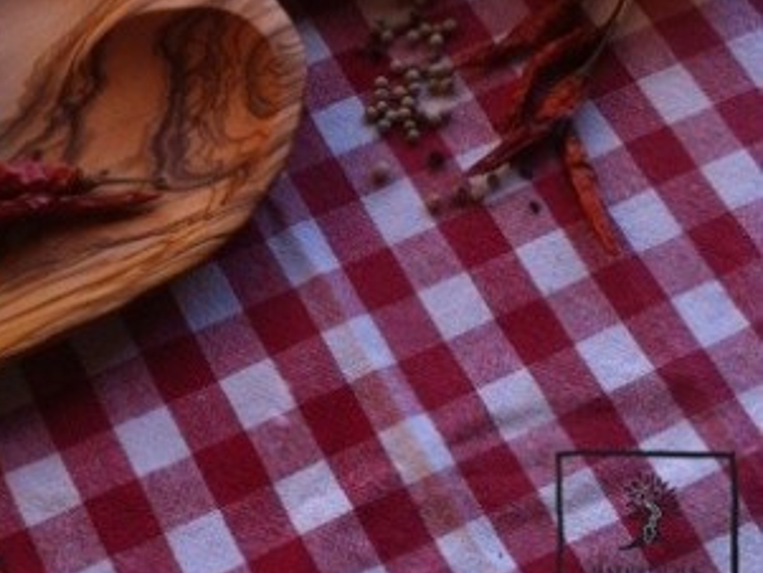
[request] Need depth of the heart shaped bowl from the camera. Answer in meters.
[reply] about 0.981 m
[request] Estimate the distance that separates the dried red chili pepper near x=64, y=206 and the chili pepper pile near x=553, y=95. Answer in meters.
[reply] about 0.180 m
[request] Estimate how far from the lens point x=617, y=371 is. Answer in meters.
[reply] about 0.932 m
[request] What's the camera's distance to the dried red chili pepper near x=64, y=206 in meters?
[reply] about 0.938 m
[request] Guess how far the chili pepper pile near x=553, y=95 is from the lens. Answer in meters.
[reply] about 0.981 m
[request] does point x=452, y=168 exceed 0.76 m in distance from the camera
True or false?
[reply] true
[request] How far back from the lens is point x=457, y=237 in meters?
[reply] about 0.956 m
